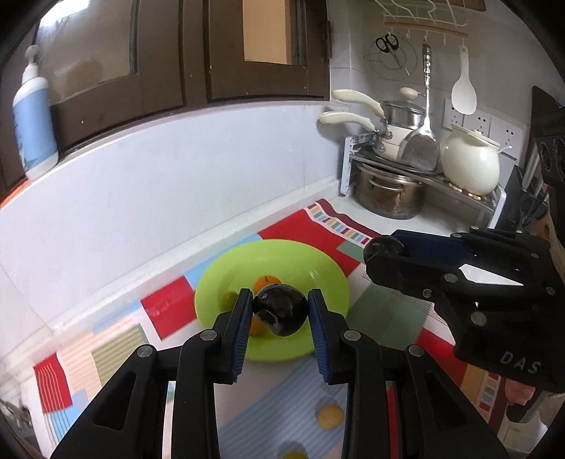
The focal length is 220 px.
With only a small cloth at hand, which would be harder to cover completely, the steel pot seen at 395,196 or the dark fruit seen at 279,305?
the steel pot

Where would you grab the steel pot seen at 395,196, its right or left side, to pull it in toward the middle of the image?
left

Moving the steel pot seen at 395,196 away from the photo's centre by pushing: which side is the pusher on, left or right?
left

